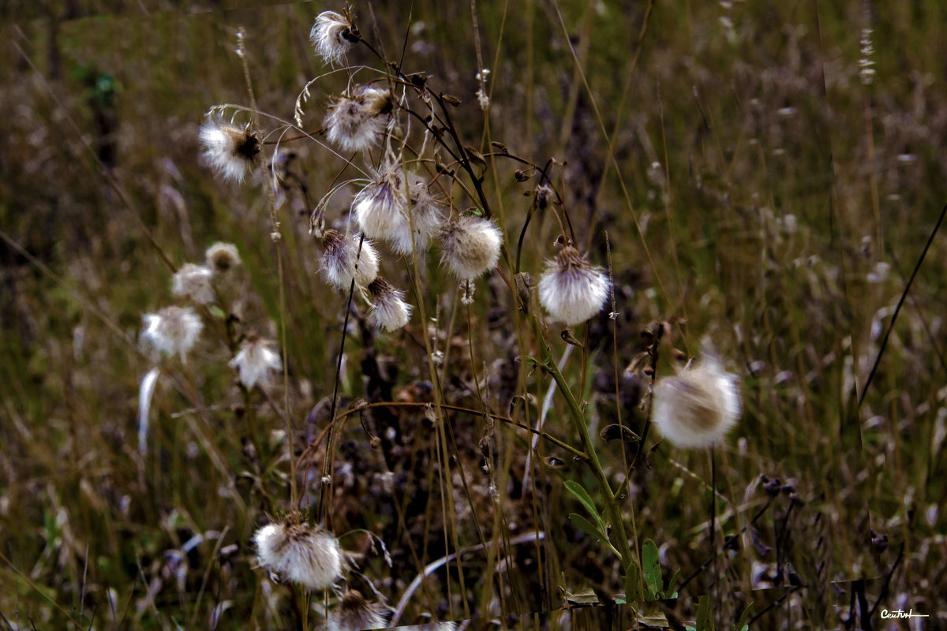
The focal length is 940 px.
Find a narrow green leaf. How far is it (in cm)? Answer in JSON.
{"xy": [652, 569], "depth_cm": 32.3}
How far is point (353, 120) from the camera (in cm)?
28.8
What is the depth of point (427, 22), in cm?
37.4
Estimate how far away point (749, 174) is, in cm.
43.3
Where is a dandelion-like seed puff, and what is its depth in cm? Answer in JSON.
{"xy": [696, 405], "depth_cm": 27.3}
